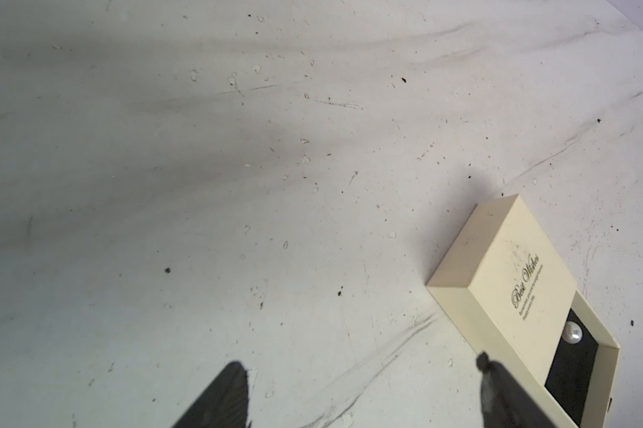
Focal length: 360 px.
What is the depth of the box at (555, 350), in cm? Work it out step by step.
Physical size: about 15.5 cm
Edge pixels: (463, 228), (605, 417)
Size in the image = sqrt((605 - 463)^2 + (417 - 228)^2) = 236 px
Distance from the camera = focal length * physical size / size in the image = 360 * 15.5 / 236 = 23.6 cm
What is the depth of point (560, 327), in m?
0.235
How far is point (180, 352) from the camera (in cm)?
15.7
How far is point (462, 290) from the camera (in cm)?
20.5
